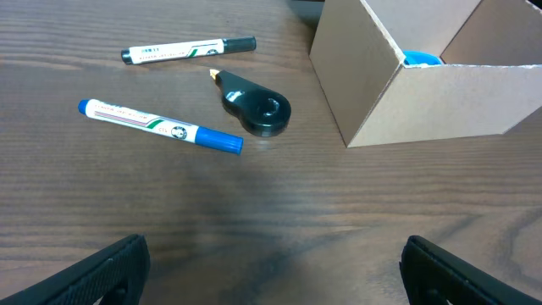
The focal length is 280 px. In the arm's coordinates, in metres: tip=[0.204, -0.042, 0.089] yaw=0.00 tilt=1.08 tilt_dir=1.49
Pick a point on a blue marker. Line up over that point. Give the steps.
Blue marker: pixel (151, 123)
Spot straight below the gripper: (246, 295)
Offset right in the picture: about -0.087 m
Offset up in the picture: about 0.123 m
Picture right, in the arm's axes = (cos(yaw), sin(yaw)) = (cos(0.00), sin(0.00)) = (1.000, 0.000)
Picture up, in the arm's axes = (-sin(yaw), cos(yaw)) = (0.000, 1.000)
Move = offset right * picture right + offset up * picture up = -0.087 * (1.000, 0.000) + 0.123 * (0.000, 1.000) = (-0.087, 0.123) m
New position = tip + move = (0.204, -0.042) + (-0.087, 0.123) = (0.117, 0.081) m
Distance to move = sqrt((-0.087)^2 + 0.123^2) = 0.151 m
Lined up already (within 0.02 m)? 0.151 >= 0.02, so no
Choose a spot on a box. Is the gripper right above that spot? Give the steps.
Box: pixel (398, 102)
Spot straight below the gripper: (246, 295)
Offset right in the picture: about 0.104 m
Offset up in the picture: about 0.126 m
Picture right, in the arm's axes = (cos(yaw), sin(yaw)) = (cos(0.00), sin(0.00)) = (1.000, 0.000)
Picture up, in the arm's axes = (-sin(yaw), cos(yaw)) = (0.000, 1.000)
Move = offset right * picture right + offset up * picture up = 0.104 * (1.000, 0.000) + 0.126 * (0.000, 1.000) = (0.104, 0.126) m
New position = tip + move = (0.204, -0.042) + (0.104, 0.126) = (0.308, 0.084) m
Distance to move = sqrt(0.104^2 + 0.126^2) = 0.163 m
Lined up (within 0.02 m)? 0.163 >= 0.02, so no
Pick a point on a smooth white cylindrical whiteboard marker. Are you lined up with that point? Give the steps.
Smooth white cylindrical whiteboard marker: pixel (136, 55)
Spot straight below the gripper: (246, 295)
Offset right in the picture: about -0.121 m
Offset up in the picture: about 0.205 m
Picture right, in the arm's axes = (cos(yaw), sin(yaw)) = (cos(0.00), sin(0.00)) = (1.000, 0.000)
Picture up, in the arm's axes = (-sin(yaw), cos(yaw)) = (0.000, 1.000)
Move = offset right * picture right + offset up * picture up = -0.121 * (1.000, 0.000) + 0.205 * (0.000, 1.000) = (-0.121, 0.205) m
New position = tip + move = (0.204, -0.042) + (-0.121, 0.205) = (0.083, 0.163) m
Distance to move = sqrt((-0.121)^2 + 0.205^2) = 0.238 m
Lined up (within 0.02 m)? 0.238 >= 0.02, so no
